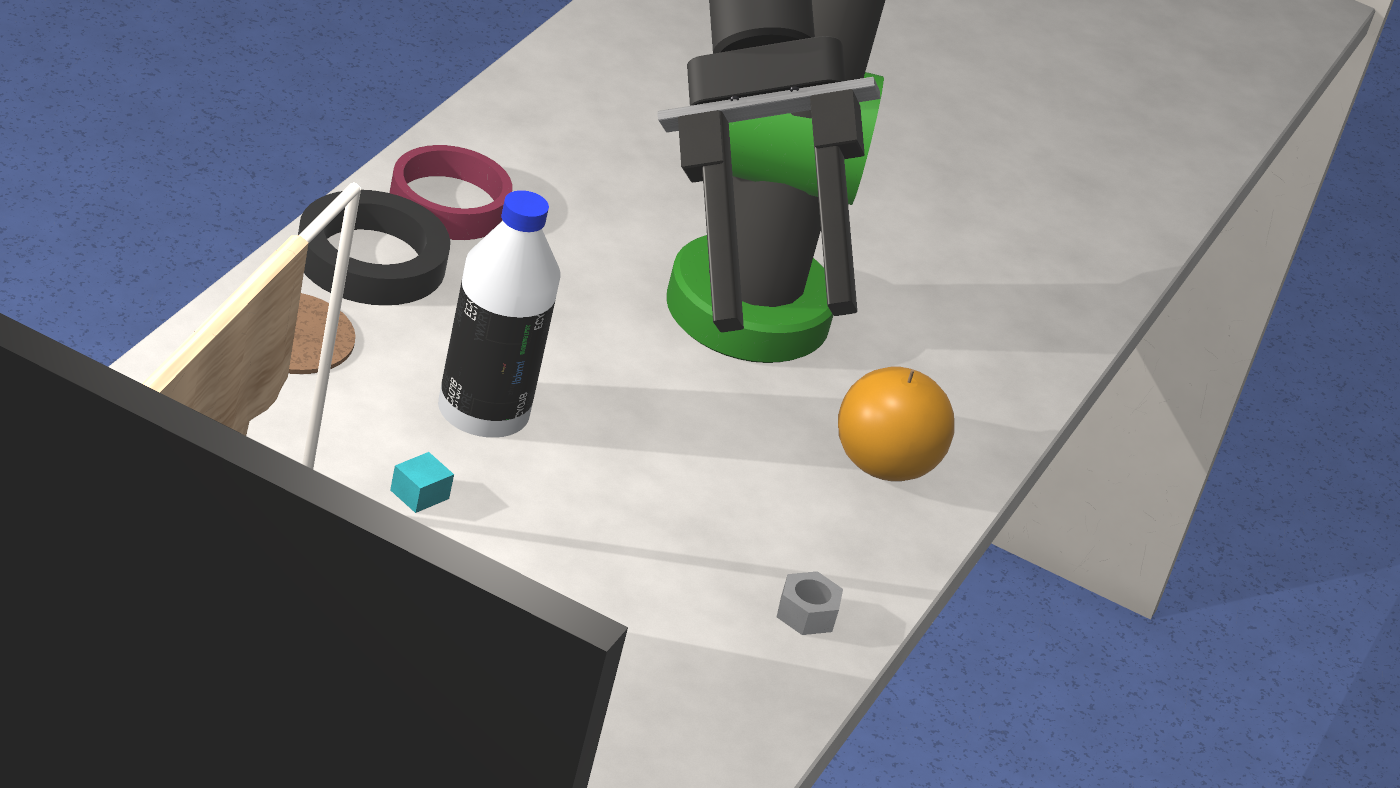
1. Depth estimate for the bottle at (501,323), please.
2.14m.
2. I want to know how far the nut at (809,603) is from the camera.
2.10m.
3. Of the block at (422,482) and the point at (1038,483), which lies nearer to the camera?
The block at (422,482).
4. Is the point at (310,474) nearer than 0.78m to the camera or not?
No.
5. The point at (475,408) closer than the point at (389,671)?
No.
